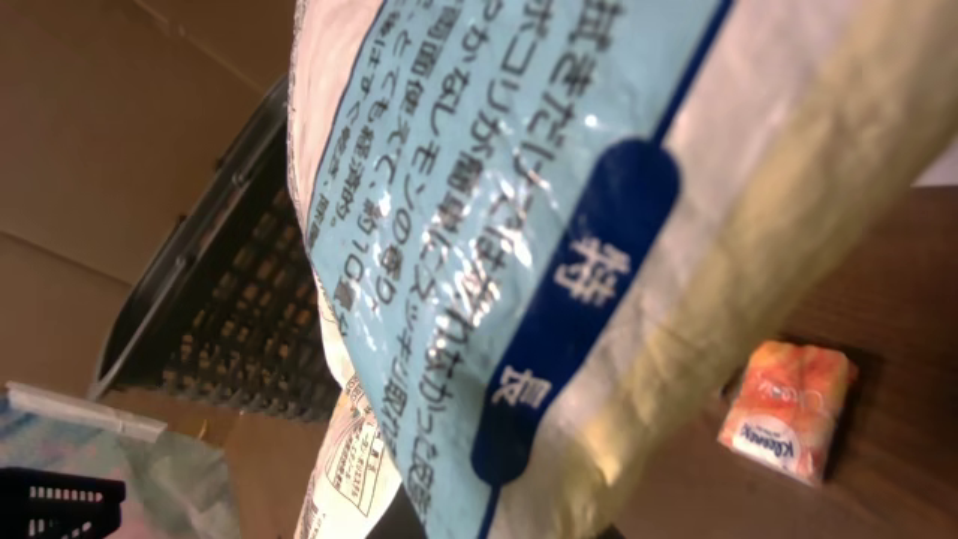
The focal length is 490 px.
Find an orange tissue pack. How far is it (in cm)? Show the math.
Location: (789, 407)
Edge pixels: (767, 465), (814, 345)
Size in the image = sqrt((814 - 767)^2 + (465 - 345)^2) = 129 px
Real size ≈ 7.5 cm
Distance = focal length * real size / size in the image = 490 * 7.5 / 129 = 28.5 cm
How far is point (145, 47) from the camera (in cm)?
73.6
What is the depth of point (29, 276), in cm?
71.9
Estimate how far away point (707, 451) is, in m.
0.322
